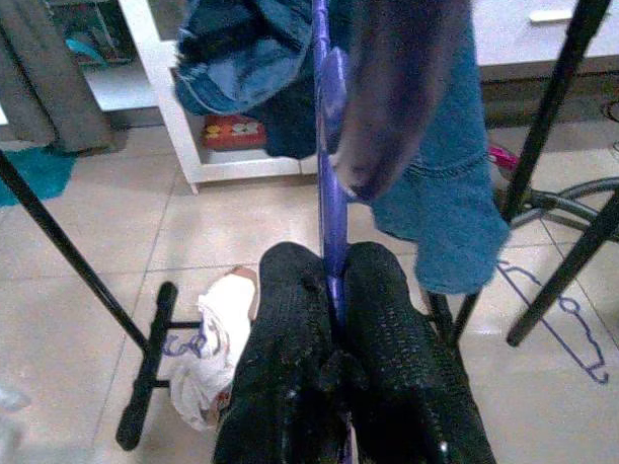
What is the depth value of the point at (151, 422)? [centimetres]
80.8 cm
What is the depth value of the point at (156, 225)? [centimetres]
116.9 cm
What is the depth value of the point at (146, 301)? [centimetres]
99.1 cm
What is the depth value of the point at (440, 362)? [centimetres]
6.3 cm
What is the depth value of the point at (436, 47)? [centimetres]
5.9 cm
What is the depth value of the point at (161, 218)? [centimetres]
118.5 cm
